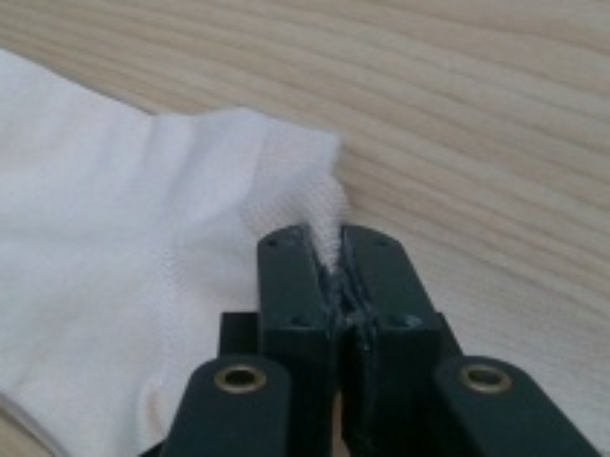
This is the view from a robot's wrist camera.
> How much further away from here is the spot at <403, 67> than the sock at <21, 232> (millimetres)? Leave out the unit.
24
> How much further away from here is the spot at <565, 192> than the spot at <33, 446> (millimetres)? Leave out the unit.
21
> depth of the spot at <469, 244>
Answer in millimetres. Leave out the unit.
141
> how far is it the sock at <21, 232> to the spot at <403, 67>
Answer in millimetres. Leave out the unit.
107
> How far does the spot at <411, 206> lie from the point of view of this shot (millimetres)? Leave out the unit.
149
